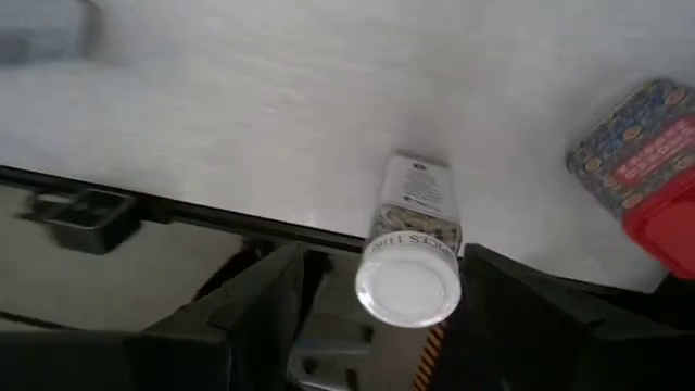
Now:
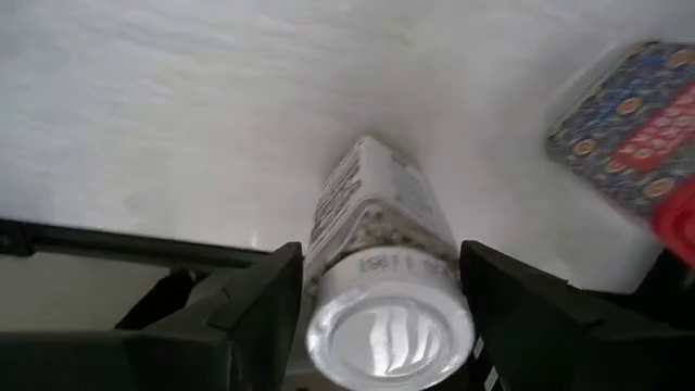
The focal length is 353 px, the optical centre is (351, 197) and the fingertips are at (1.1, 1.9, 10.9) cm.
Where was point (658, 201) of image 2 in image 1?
[627, 211]
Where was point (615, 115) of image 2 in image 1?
[620, 140]
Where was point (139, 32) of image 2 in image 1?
[256, 70]
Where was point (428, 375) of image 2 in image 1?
[435, 309]
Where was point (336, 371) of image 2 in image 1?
[371, 304]
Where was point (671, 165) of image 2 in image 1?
[645, 184]
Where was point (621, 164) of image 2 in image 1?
[614, 181]
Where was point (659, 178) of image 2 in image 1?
[635, 194]
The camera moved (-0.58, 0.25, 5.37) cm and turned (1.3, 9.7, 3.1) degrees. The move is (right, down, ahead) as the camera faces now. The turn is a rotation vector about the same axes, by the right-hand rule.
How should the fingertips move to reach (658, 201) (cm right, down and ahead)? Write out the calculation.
Match in image 1: (627, 211)
Lens distortion: small
Without the rotation = (627, 211) rotated by (-1.3, -9.7, -3.1) degrees = (542, 205)
Parallax in x = 542 - 658 = -116 px
Pixels from centre = 542 - 351 = 191 px
Depth = (focal length * move right - pixels from centre * move ahead) / parallax = (353 * (-0.58) - 191 * 5.37) / (-116) = (-204.74 - 1025.67) / (-116) = -1230.41 / (-116) = 10.6 cm
Right of the camera ~ 9.4 cm
Down from the camera ~ 0.1 cm
Offset = (right, down, depth) - fingertips = (9.4, 0.1, 10.6) - (1.1, 1.9, 10.9) = (8.3, -1.8, -0.3) cm
Between the fingers? no
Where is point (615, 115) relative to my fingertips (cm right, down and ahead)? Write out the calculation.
Match in image 1: (620, 140)
Lens distortion: small
Without the rotation = (620, 140) rotated by (-1.3, -9.7, -3.1) degrees = (532, 142)
Parallax in x = 532 - 615 = -83 px
Pixels from centre = 532 - 351 = 181 px
Depth = (focal length * move right - pixels from centre * move ahead) / parallax = (353 * (-0.58) - 181 * 5.37) / (-83) = (-204.74 - 971.97) / (-83) = -1176.71 / (-83) = 14.2 cm
Right of the camera ~ 10.8 cm
Down from the camera ~ -3.3 cm
Offset = (right, down, depth) - fingertips = (10.8, -3.3, 14.2) - (1.1, 1.9, 10.9) = (9.7, -5.2, 3.3) cm
Between the fingers? no
